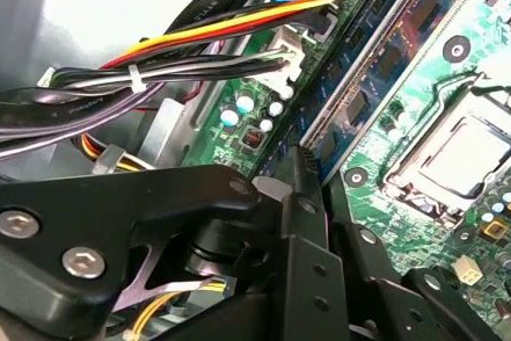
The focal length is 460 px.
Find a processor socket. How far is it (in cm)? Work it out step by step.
Location: (477, 138)
Endpoints: (414, 206), (507, 107)
Size in pixels = sqrt((507 - 414)^2 + (206 - 107)^2) = 136 px
Physical size ≈ 6.5 cm
Distance = focal length * physical size / size in pixels = 460 * 6.5 / 136 = 22.0 cm
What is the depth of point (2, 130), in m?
0.13
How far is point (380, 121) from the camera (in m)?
0.22
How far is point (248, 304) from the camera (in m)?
0.09
